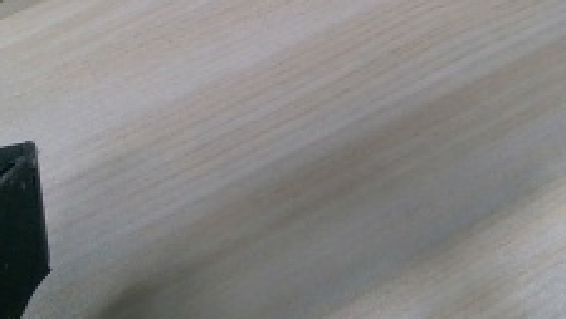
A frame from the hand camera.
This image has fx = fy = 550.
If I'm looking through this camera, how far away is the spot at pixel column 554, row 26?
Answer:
The camera is 14.1 cm from the spot at pixel column 554, row 26.
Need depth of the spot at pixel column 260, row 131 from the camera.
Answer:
About 12.6 cm.
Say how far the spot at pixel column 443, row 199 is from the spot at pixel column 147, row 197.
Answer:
6.5 cm
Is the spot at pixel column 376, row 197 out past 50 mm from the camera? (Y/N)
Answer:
Y.
